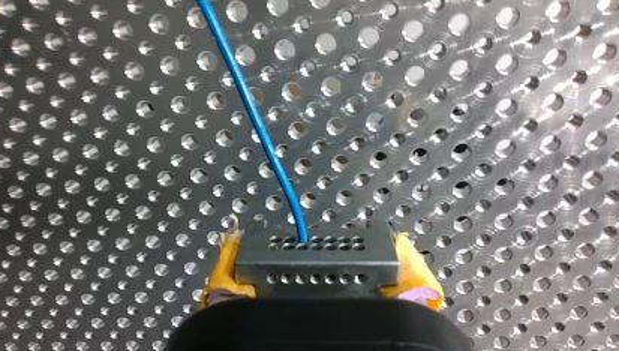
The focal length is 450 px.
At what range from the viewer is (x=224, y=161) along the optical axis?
24.6cm

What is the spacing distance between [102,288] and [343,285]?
9.27 inches

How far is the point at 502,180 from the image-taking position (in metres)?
0.229

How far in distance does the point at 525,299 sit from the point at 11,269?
324 mm

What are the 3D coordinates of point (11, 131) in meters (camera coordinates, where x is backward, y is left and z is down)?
(-0.260, 0.171, -0.025)

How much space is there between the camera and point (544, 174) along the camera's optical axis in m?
0.222

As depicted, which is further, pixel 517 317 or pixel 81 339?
pixel 81 339

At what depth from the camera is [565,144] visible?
0.708ft

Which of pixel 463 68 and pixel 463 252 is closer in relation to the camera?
pixel 463 68

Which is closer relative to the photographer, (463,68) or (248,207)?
(463,68)

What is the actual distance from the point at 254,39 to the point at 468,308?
18.8 cm

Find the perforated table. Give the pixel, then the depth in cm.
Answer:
(514, 110), 21.4 cm

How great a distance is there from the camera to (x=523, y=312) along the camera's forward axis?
9.99 inches

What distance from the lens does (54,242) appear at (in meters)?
0.286

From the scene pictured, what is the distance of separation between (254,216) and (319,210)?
39mm

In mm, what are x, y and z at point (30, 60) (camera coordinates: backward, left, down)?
(-242, 148, -61)

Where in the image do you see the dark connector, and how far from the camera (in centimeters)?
[316,269], 11.3 centimeters

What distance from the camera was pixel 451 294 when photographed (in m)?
0.256

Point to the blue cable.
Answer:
(254,116)

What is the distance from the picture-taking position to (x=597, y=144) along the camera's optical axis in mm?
214
